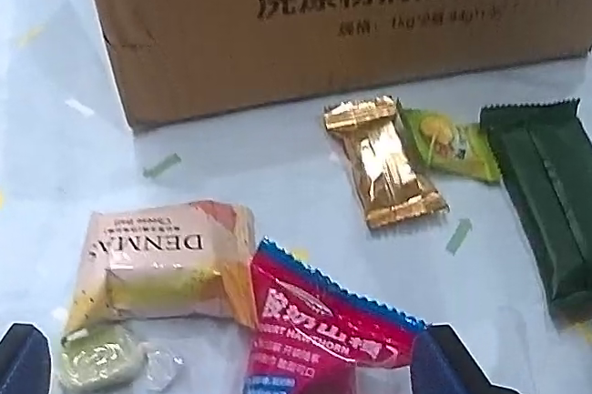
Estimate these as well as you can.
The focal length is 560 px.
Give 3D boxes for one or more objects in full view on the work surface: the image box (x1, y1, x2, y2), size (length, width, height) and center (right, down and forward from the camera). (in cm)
1. green wrapped candy: [403, 108, 500, 184]; [3.7, 2.6, 1.7]; [6.0, -1.9, 20.8] cm

